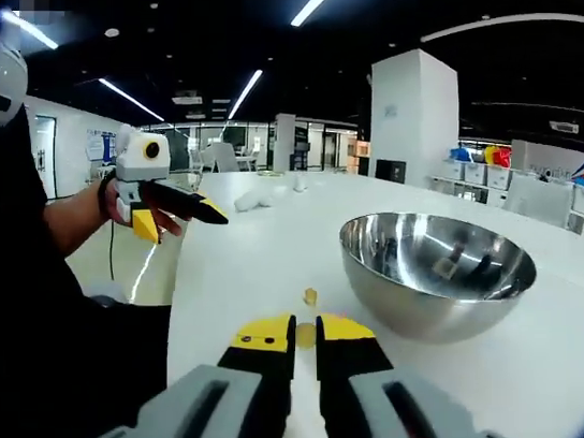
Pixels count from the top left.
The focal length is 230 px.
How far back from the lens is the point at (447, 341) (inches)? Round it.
5 inches

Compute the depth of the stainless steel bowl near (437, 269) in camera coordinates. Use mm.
210 millimetres

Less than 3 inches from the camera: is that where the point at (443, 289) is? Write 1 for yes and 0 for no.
0

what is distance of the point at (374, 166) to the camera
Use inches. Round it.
131 inches

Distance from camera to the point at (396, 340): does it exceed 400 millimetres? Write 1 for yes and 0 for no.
0

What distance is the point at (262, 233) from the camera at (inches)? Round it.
18 inches

